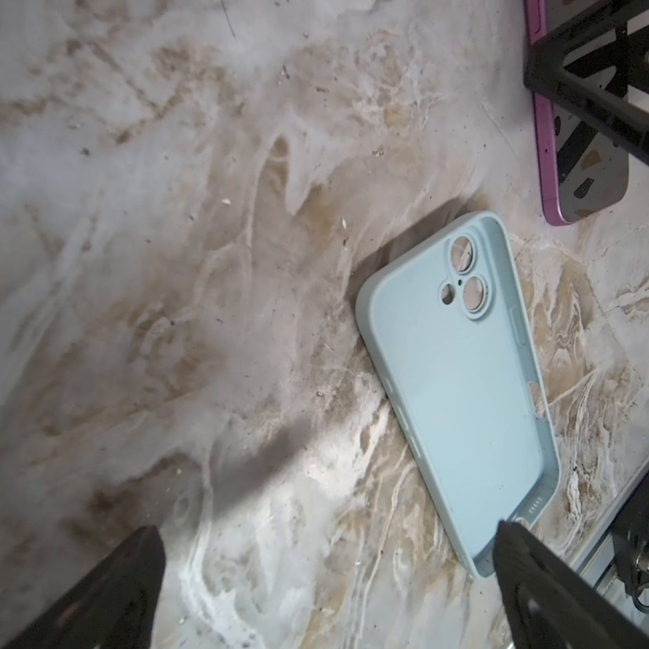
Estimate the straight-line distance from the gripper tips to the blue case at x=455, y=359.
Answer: 3.7 in
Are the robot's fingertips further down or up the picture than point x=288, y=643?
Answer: up
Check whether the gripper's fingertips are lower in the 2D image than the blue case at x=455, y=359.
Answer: yes
